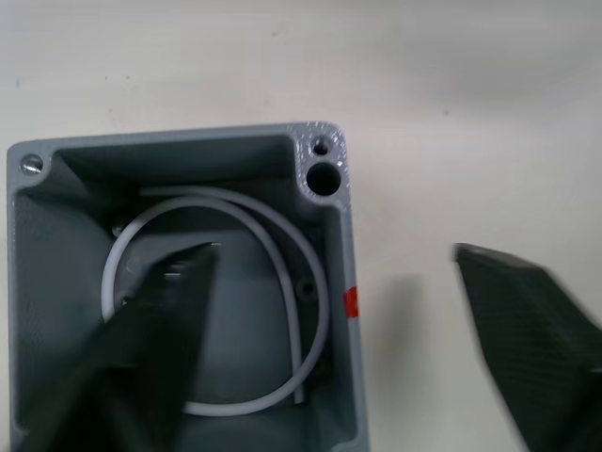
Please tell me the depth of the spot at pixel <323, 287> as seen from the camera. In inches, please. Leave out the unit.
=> 4
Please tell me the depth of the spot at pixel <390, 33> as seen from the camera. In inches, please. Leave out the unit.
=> 5
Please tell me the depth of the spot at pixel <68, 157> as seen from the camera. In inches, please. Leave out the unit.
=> 3
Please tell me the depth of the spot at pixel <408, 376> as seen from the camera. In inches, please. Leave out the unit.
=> 5
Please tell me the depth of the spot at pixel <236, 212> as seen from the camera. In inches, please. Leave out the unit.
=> 4
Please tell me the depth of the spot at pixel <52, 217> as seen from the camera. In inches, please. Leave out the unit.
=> 3
